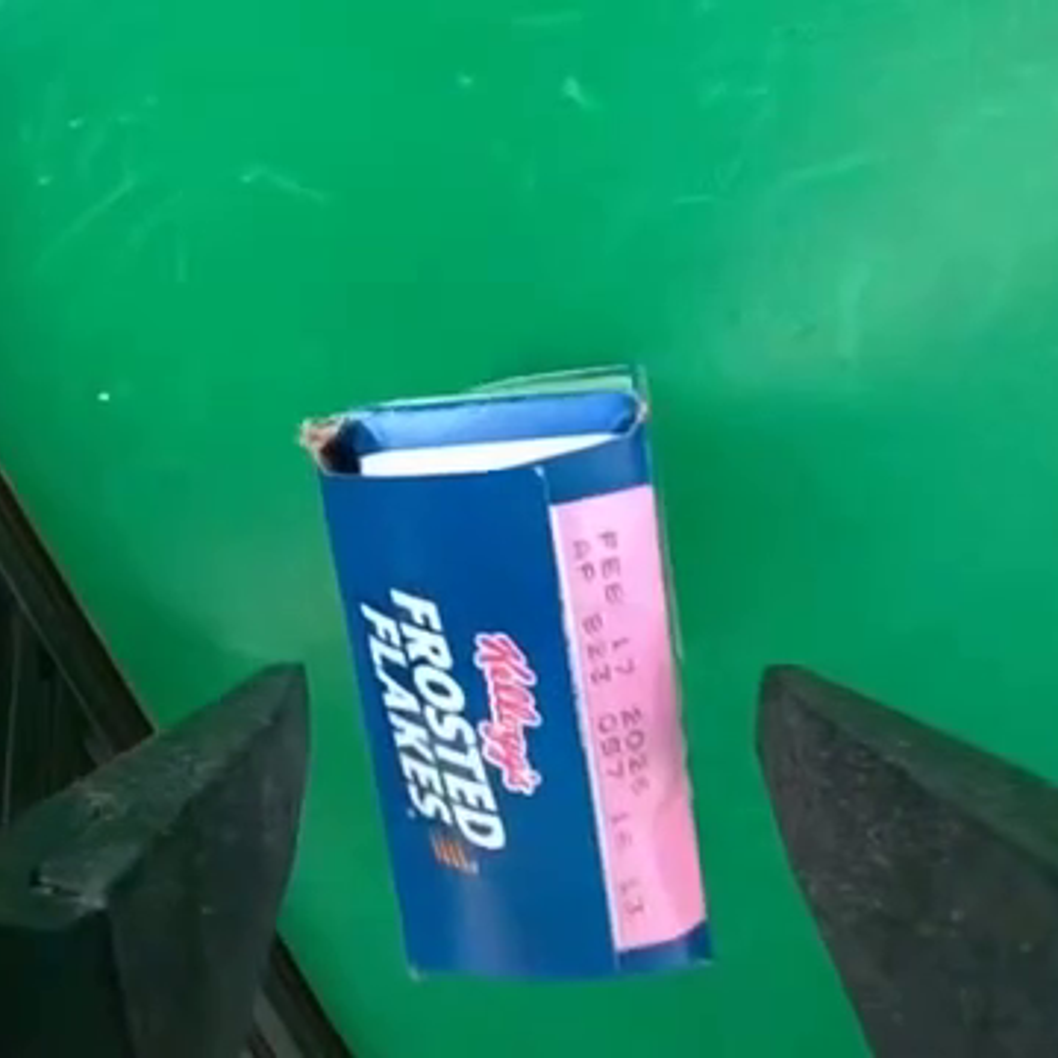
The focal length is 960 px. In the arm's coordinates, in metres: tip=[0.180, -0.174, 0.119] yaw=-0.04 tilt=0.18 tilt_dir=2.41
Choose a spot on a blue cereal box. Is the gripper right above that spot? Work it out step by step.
Blue cereal box: pixel (518, 695)
Going straight down, the gripper lands at: (538, 699)
Offset right in the image ≈ -0.002 m
Offset up in the image ≈ 0.000 m
Image right, in the arm's axes = (cos(yaw), sin(yaw)) = (cos(-0.04), sin(-0.04)) = (0.999, -0.040)
Image up, in the arm's axes = (-sin(yaw), cos(yaw)) = (0.040, 0.999)
Move = offset right × image right + offset up × image up = -0.002 × (0.999, -0.040) + 0.000 × (0.040, 0.999) = (-0.002, 0.000) m
Goal = tip + move = (0.180, -0.174) + (-0.002, 0.000) = (0.178, -0.174) m
Distance to move = √((-0.002)² + 0.000²) = 0.002 m
Lined up (within 0.02 m)? 0.002 < 0.02, so yes
